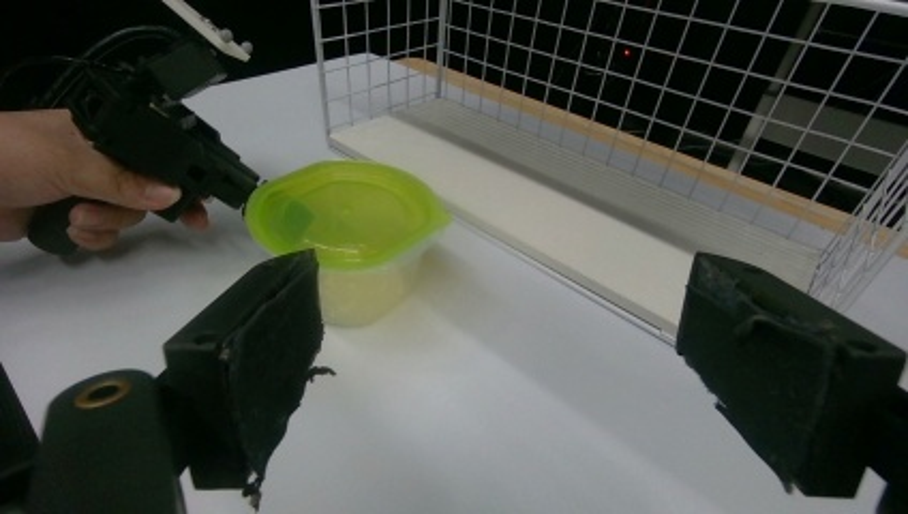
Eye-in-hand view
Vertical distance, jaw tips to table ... 13 cm
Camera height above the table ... 21 cm
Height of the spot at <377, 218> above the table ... 4 cm
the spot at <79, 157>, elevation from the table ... 8 cm
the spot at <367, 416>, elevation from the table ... 0 cm
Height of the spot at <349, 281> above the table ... 4 cm
